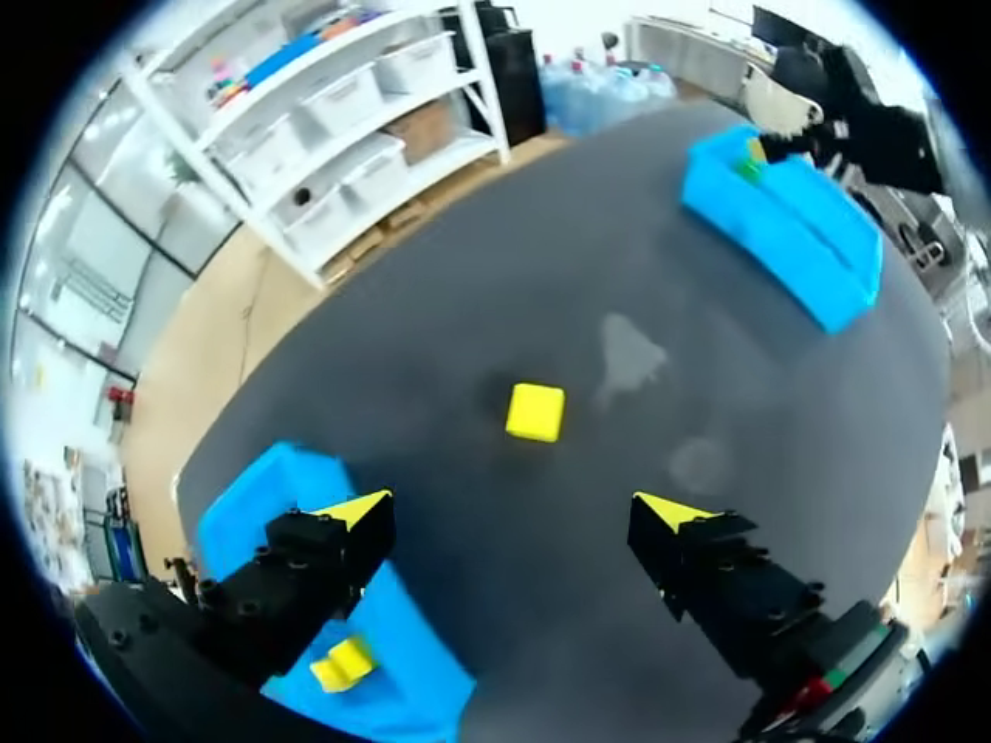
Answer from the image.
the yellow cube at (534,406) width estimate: 3.2 cm
